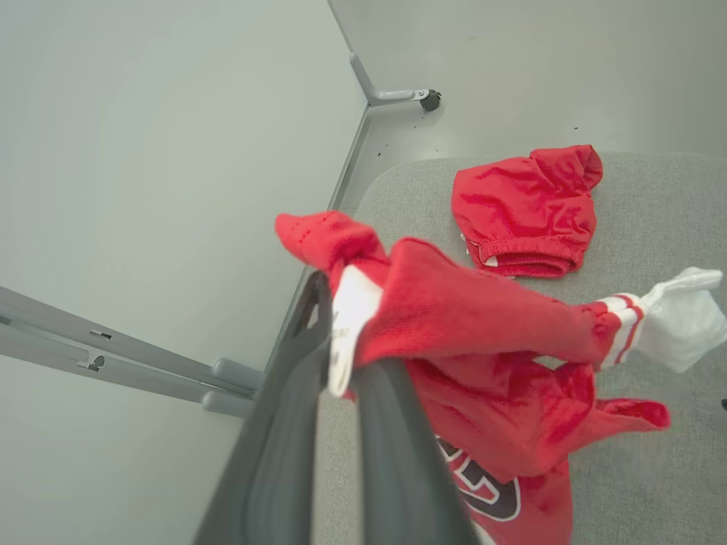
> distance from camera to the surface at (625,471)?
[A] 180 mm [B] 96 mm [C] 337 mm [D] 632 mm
C
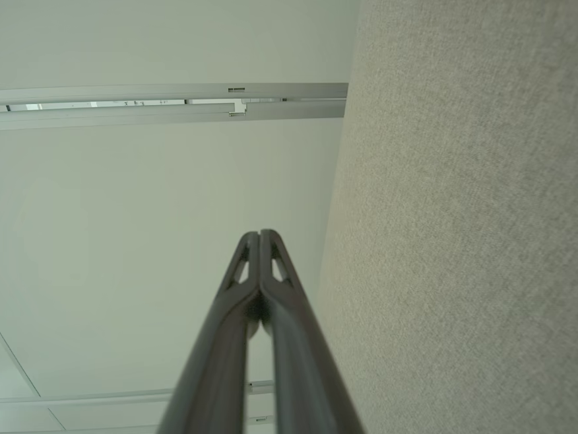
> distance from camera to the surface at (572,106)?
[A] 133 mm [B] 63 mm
A
